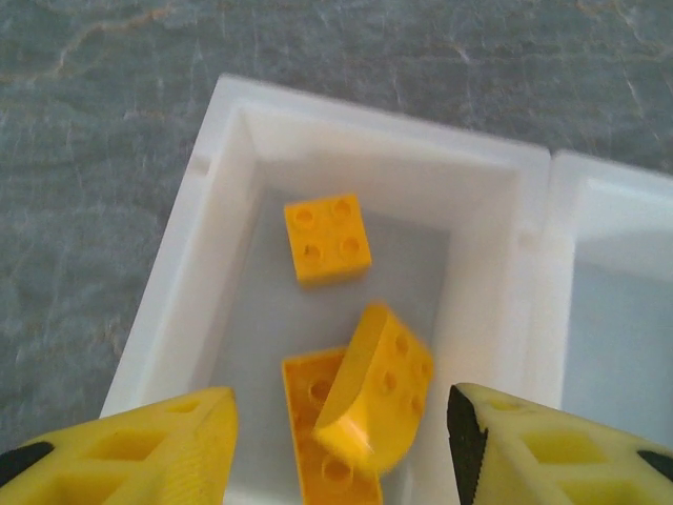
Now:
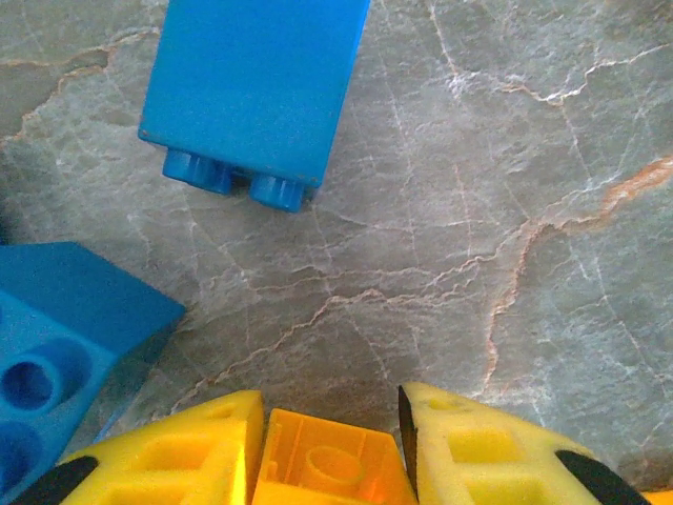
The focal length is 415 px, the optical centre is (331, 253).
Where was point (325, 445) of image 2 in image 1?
out of view
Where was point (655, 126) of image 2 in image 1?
out of view
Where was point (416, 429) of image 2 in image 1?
on the gripper
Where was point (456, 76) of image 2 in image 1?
out of view
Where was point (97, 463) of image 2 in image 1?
on the gripper
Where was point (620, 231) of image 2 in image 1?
out of view
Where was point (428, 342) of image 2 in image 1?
out of view
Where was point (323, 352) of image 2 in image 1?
out of view
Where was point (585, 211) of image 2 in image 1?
out of view
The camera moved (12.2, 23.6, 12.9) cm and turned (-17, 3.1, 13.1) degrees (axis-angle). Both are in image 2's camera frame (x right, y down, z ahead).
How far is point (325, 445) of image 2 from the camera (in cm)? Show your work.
In image 1: out of view, so can't triangulate
Depth by eye ≈ 8.2 cm
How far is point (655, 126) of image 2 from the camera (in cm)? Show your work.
In image 1: out of view, so can't triangulate
Depth by eye ≈ 10.6 cm
